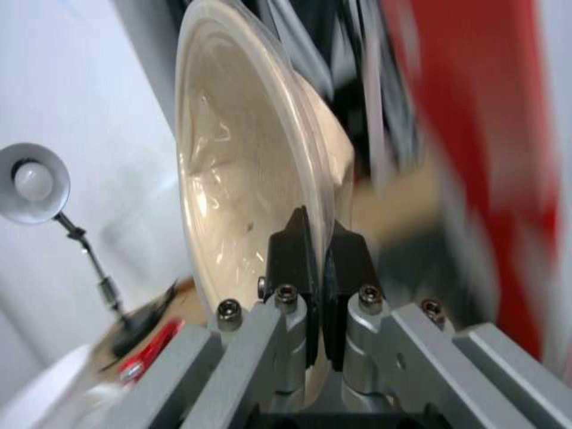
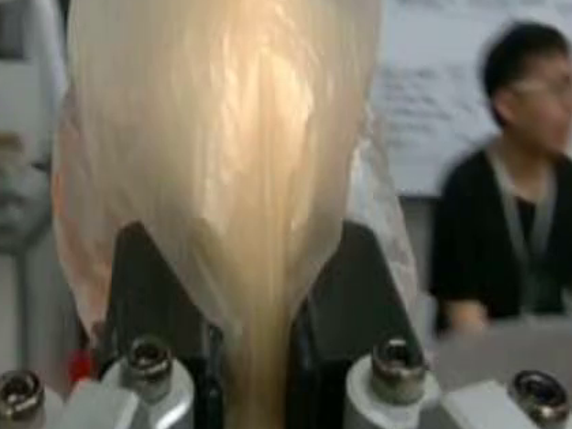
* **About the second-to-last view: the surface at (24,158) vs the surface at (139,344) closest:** The surface at (24,158).
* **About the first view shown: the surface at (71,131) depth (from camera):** 33 in.
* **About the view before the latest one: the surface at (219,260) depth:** 9 in.
